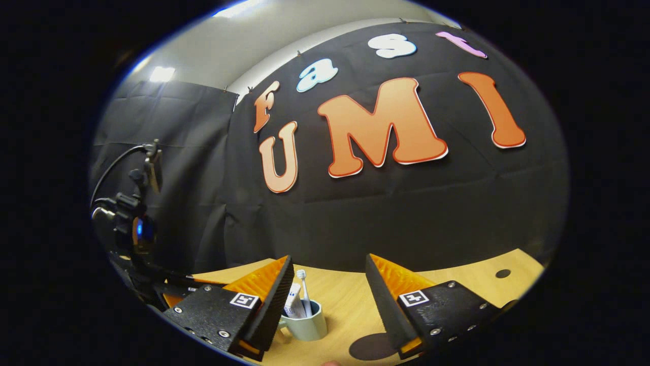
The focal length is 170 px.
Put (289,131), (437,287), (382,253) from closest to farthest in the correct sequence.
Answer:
(437,287) < (382,253) < (289,131)

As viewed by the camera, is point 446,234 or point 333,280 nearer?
point 446,234

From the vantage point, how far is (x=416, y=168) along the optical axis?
1.252 feet

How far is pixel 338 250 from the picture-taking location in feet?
1.75

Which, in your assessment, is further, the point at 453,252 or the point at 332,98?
the point at 332,98

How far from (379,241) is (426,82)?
0.58 meters

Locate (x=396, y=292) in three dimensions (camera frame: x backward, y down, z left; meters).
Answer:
(-0.074, 0.074, -0.043)

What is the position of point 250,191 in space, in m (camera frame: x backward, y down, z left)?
(-0.843, 0.027, 0.426)

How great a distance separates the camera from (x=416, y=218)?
389 mm

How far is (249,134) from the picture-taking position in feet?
2.89

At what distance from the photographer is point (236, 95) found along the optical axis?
99.9 centimetres

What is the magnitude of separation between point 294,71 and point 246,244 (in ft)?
3.88

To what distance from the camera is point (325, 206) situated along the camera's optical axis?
560mm

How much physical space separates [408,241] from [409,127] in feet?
1.19

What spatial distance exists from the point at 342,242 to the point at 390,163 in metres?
0.33

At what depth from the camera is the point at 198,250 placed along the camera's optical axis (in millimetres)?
766

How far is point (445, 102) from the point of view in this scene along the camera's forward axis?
0.988 ft
